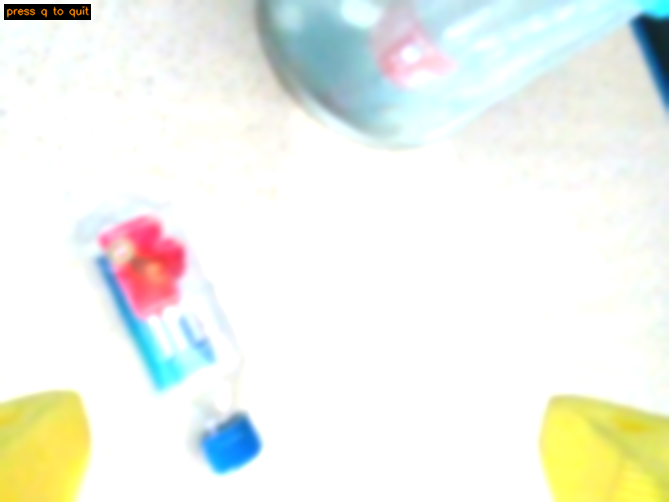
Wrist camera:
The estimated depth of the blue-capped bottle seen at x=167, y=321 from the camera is 11.2 inches.
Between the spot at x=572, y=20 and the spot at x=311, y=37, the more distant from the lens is the spot at x=311, y=37.
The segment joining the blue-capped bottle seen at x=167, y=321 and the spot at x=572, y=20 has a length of 10.8 inches.
